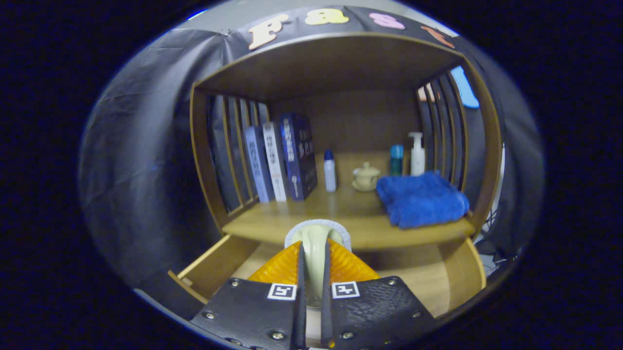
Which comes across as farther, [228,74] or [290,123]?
[290,123]

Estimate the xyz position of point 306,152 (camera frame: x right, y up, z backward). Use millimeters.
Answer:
(-20, 97, -457)

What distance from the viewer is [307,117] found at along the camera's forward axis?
1.573ft

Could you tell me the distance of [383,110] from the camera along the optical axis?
0.428 metres

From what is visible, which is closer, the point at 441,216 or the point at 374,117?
the point at 441,216

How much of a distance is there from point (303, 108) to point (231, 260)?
558 mm

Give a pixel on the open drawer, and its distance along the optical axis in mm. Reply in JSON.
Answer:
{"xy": [214, 265], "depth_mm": 234}

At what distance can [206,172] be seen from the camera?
0.280 metres

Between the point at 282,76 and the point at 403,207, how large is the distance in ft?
1.404

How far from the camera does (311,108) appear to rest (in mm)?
487

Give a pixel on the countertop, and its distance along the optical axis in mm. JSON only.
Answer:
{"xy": [350, 218], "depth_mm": 302}

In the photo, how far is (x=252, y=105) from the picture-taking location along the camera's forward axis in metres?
0.438

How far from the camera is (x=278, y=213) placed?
1.199 ft

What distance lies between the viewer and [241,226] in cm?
31.3

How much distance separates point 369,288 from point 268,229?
27.2 cm

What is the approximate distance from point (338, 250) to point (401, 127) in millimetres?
484

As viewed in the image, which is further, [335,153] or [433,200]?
[335,153]

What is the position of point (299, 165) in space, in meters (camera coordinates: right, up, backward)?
(-0.037, 0.048, -0.405)

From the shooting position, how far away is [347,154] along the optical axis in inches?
19.98
